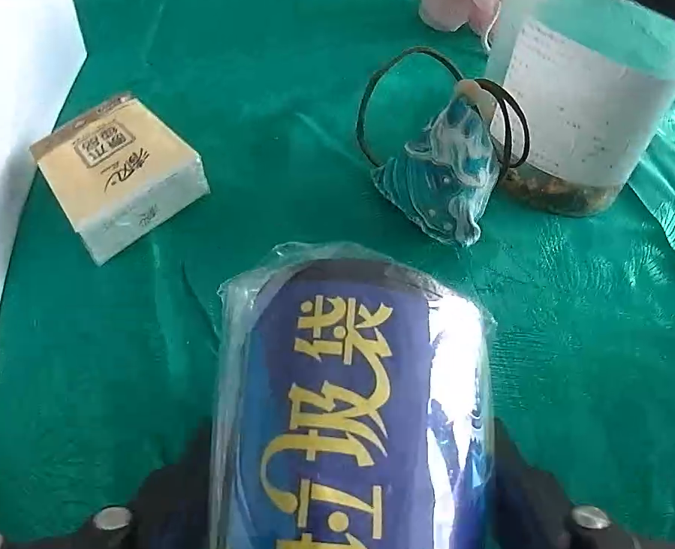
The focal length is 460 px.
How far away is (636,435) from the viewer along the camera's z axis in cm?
14.0

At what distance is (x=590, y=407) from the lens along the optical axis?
5.80 inches

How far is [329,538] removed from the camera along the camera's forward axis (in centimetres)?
6.7

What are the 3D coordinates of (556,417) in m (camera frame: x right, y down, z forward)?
(0.078, 0.050, 0.146)

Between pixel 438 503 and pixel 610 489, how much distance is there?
10.2 centimetres

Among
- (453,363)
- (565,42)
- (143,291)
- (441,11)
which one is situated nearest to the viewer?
(453,363)

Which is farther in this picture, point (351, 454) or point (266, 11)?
point (266, 11)

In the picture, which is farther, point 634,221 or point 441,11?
point 441,11

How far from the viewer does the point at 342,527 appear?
2.68 inches

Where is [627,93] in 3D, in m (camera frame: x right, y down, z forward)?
(0.110, -0.071, 0.142)

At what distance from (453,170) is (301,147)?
8.5 cm

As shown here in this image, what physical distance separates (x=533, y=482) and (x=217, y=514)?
0.063 meters

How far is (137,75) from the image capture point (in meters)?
0.263

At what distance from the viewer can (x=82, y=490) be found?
0.411 ft

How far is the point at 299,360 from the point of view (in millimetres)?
84

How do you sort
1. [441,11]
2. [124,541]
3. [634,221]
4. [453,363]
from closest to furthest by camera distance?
[124,541]
[453,363]
[634,221]
[441,11]

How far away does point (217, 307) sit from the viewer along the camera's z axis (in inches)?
6.56

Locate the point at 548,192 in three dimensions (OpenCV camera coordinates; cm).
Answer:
(9.5, -3.8, 19.3)

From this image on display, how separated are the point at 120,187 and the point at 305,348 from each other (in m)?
0.125

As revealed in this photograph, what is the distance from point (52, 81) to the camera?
8.17 inches

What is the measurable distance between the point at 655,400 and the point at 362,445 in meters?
0.144

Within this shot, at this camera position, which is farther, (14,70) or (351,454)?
(14,70)

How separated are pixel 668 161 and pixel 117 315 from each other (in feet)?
1.050
